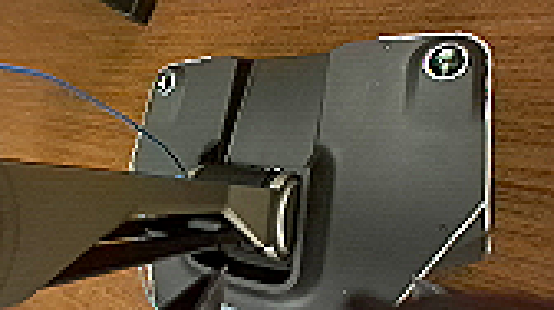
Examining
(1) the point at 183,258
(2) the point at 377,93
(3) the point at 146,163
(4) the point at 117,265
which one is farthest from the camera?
(3) the point at 146,163

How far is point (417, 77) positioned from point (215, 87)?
36.7 cm

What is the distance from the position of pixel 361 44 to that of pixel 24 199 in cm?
47.1

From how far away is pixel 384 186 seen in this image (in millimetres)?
418

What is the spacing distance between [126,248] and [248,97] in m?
0.411

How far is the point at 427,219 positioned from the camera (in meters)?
0.387

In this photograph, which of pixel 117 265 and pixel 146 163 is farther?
pixel 146 163

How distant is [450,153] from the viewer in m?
0.397

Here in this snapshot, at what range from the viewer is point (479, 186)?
375 mm

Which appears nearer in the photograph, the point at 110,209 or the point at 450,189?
the point at 110,209

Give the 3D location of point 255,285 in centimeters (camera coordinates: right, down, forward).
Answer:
(-3.1, 19.3, 44.0)

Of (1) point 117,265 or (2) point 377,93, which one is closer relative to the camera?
(1) point 117,265

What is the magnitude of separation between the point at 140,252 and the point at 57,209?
89 millimetres

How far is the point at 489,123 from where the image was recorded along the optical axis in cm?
38.6

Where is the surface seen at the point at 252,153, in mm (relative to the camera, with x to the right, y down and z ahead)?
(-45, -2, 558)

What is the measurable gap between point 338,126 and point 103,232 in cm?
34.8

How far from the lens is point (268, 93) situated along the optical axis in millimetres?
589

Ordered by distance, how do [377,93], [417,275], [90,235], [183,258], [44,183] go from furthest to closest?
[183,258]
[377,93]
[417,275]
[90,235]
[44,183]

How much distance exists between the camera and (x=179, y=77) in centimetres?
64.6

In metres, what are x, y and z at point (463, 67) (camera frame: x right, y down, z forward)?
(0.256, -0.119, 0.408)

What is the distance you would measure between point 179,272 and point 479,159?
506 mm

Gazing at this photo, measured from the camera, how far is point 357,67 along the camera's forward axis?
18.84 inches

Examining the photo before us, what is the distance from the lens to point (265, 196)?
1.249ft
